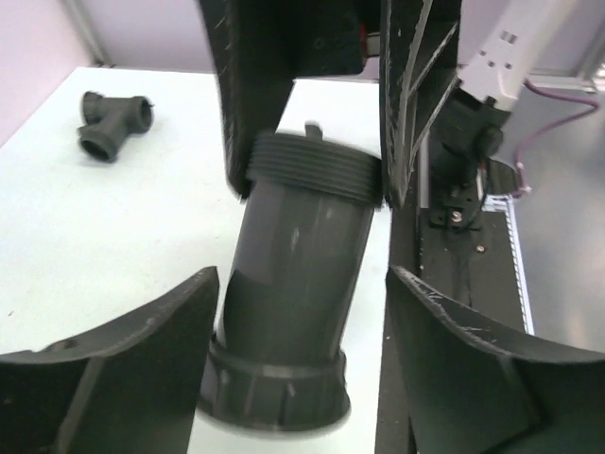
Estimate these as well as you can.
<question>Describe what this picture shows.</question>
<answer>A gripper with black fingers is near a dark cylindrical pipe piece above a white table, with a branched pipe fitting lying further back and part of a robot arm on the right.</answer>
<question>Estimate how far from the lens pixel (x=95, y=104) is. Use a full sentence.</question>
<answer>Pixel (x=95, y=104) has a depth from the camera of 63.4cm.</answer>
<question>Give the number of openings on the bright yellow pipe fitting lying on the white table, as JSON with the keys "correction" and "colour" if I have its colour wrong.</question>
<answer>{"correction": "The pipe fitting lying on the table is not bright yellow.", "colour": "dark grey or black"}</answer>
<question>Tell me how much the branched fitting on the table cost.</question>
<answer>I can't tell its price from the photo.</answer>
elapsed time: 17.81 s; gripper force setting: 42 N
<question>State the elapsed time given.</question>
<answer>The elapsed time given is 17.81 s.</answer>
